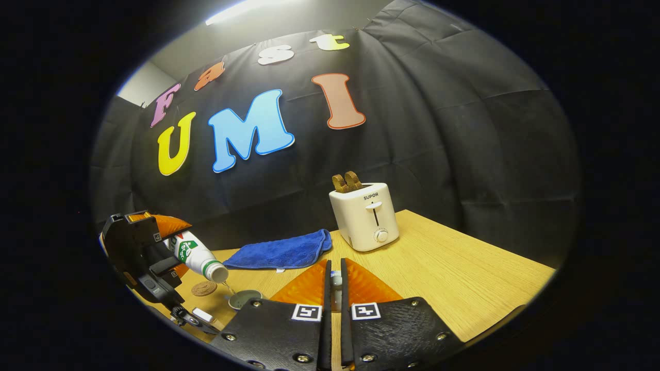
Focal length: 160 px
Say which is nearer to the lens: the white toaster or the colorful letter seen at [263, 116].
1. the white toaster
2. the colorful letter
1
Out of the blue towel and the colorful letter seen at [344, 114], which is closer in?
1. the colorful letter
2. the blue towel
2
